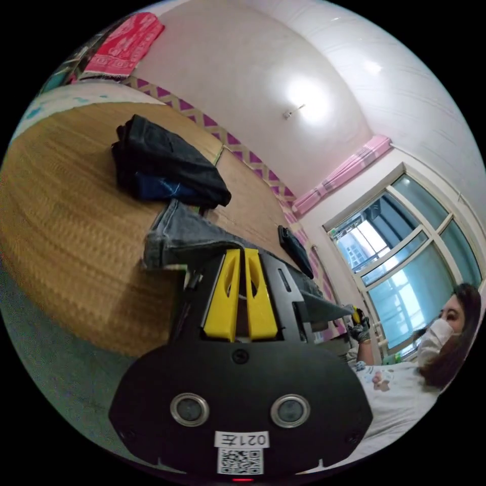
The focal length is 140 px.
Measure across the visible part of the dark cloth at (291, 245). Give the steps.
Physical size ≈ 35.3 cm
Edges: (278, 229), (312, 270)
Size in the image = √((312 - 278)² + (270 - 229)²) = 53 px
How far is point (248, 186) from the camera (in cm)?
114.0
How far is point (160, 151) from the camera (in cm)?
26.1
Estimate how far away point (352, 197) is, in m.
1.591
